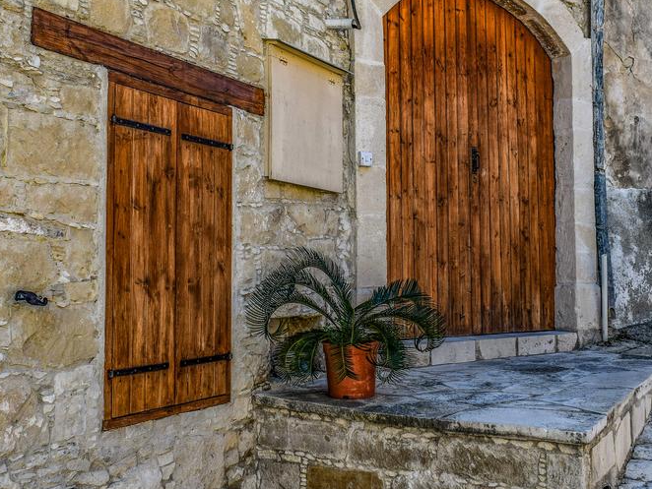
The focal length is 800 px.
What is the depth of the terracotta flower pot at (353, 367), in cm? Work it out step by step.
Opposite edges: (350, 344), (350, 399)
Actual size ≈ 29.3 cm
Size in pixels = 399 - 344 = 55 px
Depth = focal length * actual size / size in pixels = 800 * 29.3 / 55 = 426.2 cm
